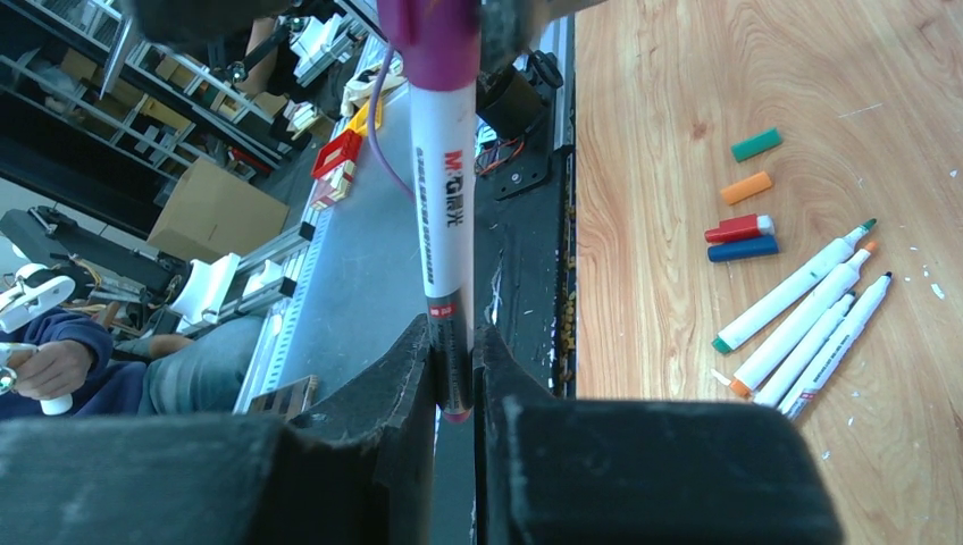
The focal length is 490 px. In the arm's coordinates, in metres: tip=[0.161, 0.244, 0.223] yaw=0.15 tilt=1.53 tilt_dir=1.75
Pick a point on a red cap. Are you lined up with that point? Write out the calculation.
Red cap: at (744, 227)
Going straight down, the gripper lands at: (696, 470)
Offset right in the image ≈ 0.073 m
Offset up in the image ≈ 0.136 m
Image right, in the arm's axes = (cos(yaw), sin(yaw)) = (cos(0.15), sin(0.15)) = (0.989, 0.149)
Image up, in the arm's axes = (-sin(yaw), cos(yaw)) = (-0.149, 0.989)
Move = offset right × image right + offset up × image up = 0.073 × (0.989, 0.149) + 0.136 × (-0.149, 0.989) = (0.052, 0.145) m
New position = tip + move = (0.161, 0.244) + (0.052, 0.145) = (0.213, 0.389) m
Length of the move = √(0.052² + 0.145²) = 0.154 m
Lined up (within 0.02 m)? 0.154 ≥ 0.02, so no
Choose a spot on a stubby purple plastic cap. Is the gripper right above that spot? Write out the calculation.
Stubby purple plastic cap: at (429, 27)
Going straight down, the gripper lands at: (696, 470)
Offset right in the image ≈ 0.061 m (measured in the arm's xy plane; from this camera angle, the point appears left of the landing spot)
Offset up in the image ≈ -0.010 m (measured in the arm's xy plane; from this camera angle, the point appears above the landing spot)
Image right, in the arm's axes = (cos(yaw), sin(yaw)) = (cos(0.15), sin(0.15)) = (0.989, 0.149)
Image up, in the arm's axes = (-sin(yaw), cos(yaw)) = (-0.149, 0.989)
Move = offset right × image right + offset up × image up = 0.061 × (0.989, 0.149) + (-0.010) × (-0.149, 0.989) = (0.062, -0.001) m
New position = tip + move = (0.161, 0.244) + (0.062, -0.001) = (0.223, 0.243) m
Length of the move = √(0.062² + (-0.001)²) = 0.062 m
Lined up (within 0.02 m)? 0.062 ≥ 0.02, so no
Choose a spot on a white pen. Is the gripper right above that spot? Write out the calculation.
White pen: at (834, 254)
Going straight down, the gripper lands at: (696, 470)
Offset right in the image ≈ 0.109 m
Offset up in the image ≈ 0.097 m
Image right, in the arm's axes = (cos(yaw), sin(yaw)) = (cos(0.15), sin(0.15)) = (0.989, 0.149)
Image up, in the arm's axes = (-sin(yaw), cos(yaw)) = (-0.149, 0.989)
Move = offset right × image right + offset up × image up = 0.109 × (0.989, 0.149) + 0.097 × (-0.149, 0.989) = (0.093, 0.112) m
New position = tip + move = (0.161, 0.244) + (0.093, 0.112) = (0.254, 0.356) m
Length of the move = √(0.093² + 0.112²) = 0.146 m
Lined up (within 0.02 m)? 0.146 ≥ 0.02, so no
